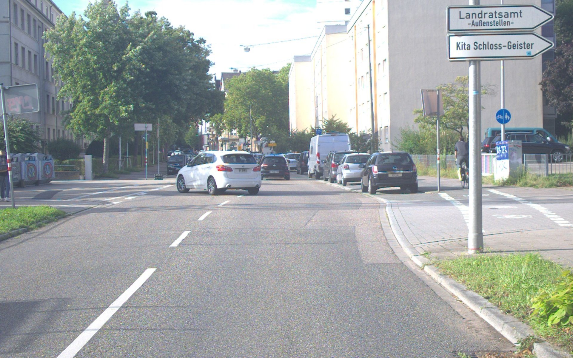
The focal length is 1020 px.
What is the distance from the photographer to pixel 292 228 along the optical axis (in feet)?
64.2

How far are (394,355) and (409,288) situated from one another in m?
3.92

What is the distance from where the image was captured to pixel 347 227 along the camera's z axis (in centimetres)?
1954

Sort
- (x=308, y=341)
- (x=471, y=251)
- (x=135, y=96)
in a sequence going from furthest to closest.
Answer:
(x=135, y=96) → (x=471, y=251) → (x=308, y=341)

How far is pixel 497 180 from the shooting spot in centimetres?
3993

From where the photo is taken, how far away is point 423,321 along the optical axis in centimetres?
951

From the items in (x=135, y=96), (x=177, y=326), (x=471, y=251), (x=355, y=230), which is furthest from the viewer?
(x=135, y=96)

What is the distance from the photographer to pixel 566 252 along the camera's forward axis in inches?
541

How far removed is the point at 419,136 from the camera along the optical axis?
69.1 metres

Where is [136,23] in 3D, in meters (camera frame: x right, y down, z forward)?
(-9.02, -9.24, 62.42)

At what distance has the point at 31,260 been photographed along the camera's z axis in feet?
50.8

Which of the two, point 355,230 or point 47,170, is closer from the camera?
point 355,230

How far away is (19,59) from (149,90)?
1681 cm

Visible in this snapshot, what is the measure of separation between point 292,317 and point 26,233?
39.5 ft

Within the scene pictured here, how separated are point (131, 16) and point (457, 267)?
53067 mm

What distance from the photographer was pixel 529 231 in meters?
17.6

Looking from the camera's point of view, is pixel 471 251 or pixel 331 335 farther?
pixel 471 251

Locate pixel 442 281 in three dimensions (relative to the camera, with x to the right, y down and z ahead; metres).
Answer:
(1.88, 1.25, 12.12)

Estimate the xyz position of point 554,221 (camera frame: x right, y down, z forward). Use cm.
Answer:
(520, 89, 1971)

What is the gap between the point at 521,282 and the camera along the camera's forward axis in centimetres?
1047

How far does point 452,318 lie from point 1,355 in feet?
13.5

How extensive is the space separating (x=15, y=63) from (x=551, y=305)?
70.7 meters

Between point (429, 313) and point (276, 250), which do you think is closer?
point (429, 313)
